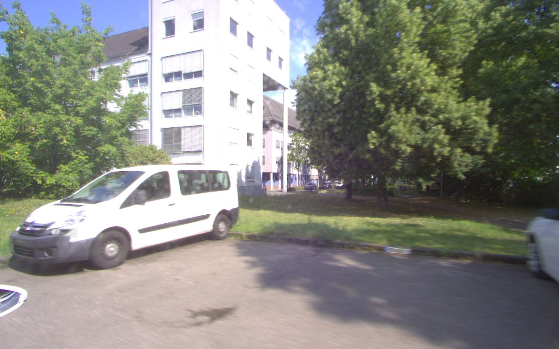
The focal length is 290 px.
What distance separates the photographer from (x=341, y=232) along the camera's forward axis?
796 centimetres

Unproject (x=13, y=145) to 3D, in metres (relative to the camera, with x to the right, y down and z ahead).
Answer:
(-10.56, -1.29, 11.34)

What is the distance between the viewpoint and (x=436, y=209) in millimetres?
16276

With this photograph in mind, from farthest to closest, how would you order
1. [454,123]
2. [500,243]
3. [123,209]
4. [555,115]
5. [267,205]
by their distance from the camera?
[267,205] → [555,115] → [454,123] → [500,243] → [123,209]

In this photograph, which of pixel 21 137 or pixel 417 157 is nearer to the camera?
pixel 417 157

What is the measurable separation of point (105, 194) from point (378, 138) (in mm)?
8680

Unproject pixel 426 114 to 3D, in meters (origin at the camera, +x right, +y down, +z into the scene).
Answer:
(5.46, -2.34, 10.65)

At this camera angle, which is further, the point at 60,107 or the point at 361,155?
the point at 60,107

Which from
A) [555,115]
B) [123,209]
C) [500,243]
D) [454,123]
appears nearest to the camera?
[123,209]

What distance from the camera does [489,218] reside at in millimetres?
12085

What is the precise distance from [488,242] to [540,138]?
6952 mm

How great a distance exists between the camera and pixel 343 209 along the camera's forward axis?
15.9 m

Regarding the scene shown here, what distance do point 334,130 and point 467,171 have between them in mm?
5570

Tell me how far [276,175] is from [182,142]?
30916 millimetres

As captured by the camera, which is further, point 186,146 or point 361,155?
point 186,146

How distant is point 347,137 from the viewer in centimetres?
1174

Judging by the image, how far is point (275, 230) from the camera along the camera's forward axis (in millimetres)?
7748

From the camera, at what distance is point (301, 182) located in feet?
211

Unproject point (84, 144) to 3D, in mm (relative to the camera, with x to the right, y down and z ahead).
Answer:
(-8529, -1479, 12462)

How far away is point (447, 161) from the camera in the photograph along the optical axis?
33.5 ft

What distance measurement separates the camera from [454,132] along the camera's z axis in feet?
33.0

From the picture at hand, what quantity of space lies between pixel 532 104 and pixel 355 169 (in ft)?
29.1

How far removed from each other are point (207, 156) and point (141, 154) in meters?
5.21
